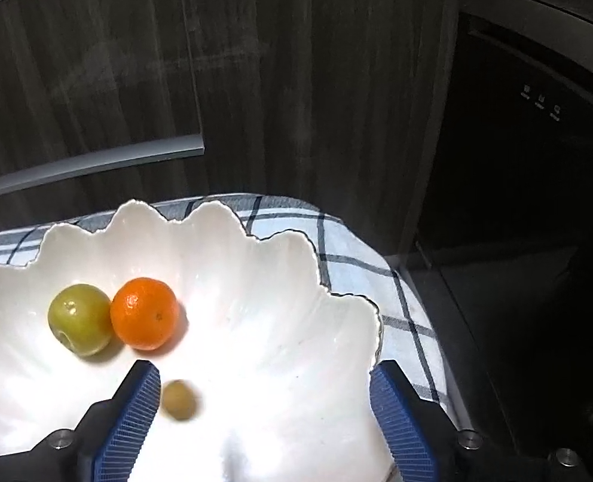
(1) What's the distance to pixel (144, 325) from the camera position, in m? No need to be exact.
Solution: 0.20m
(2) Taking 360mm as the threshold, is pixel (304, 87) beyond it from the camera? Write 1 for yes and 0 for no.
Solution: 1
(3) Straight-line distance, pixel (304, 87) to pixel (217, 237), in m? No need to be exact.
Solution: 0.39m
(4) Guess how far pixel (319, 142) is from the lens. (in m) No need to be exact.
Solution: 0.61m
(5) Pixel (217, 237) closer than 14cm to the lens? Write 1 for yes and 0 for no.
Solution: 0
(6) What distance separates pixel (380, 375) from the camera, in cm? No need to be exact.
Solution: 10cm
